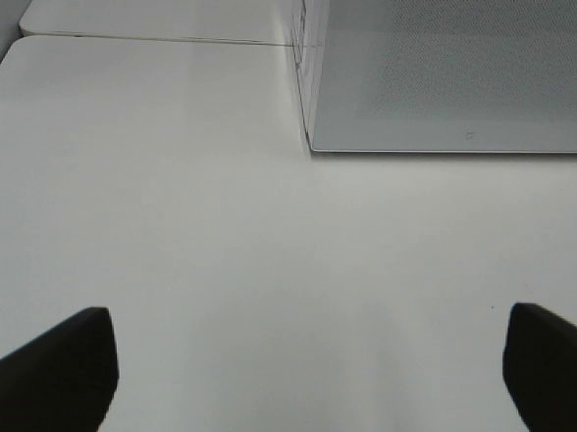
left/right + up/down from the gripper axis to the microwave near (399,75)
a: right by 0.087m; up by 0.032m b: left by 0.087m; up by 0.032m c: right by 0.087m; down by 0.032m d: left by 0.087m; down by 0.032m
a

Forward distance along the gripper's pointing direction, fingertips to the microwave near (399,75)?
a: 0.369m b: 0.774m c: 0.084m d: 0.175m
a

